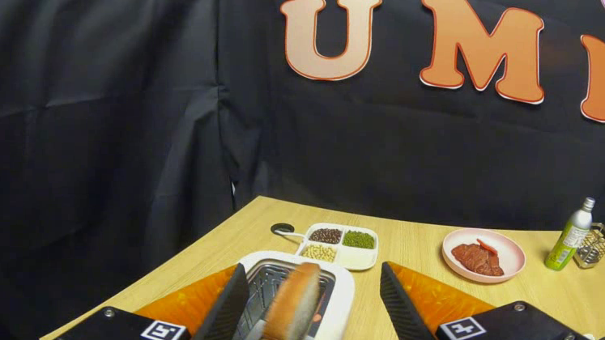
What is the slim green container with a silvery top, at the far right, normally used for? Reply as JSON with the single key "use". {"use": "holding and dispensing a liquid or spray"}
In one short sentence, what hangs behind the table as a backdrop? A black cloth with large orange letters on it hangs behind the table.
Work out how far the light wooden table located at <516, 291> is from the camera's viewpoint. Approximately 13.4 in.
What is the depth value of the pink plate located at <484, 254>? 17.1 in, roughly.
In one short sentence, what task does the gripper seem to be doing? It seems to be handling a blurry orange-brown and white item over a white-rimmed container, perhaps as part of preparing food.
Camera distance of the white divided dish located at <341, 245>? It's roughly 21.0 in from the lens.
